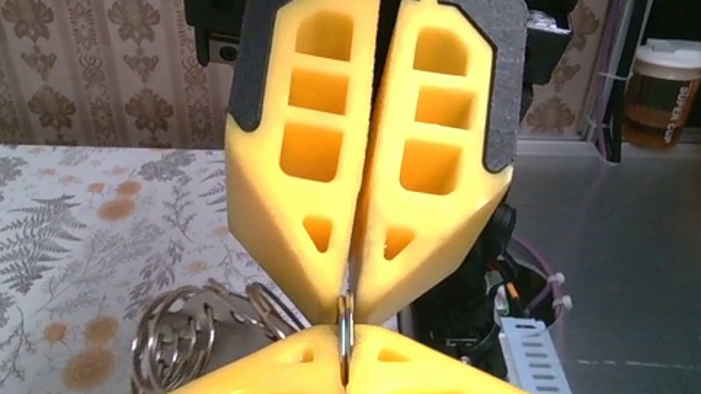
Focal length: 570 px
- The cup less wide than 5 centimetres?
A: No B: Yes
- A
- Actual length of the cup, please.
A: 14.2 centimetres B: 8.9 centimetres
- A
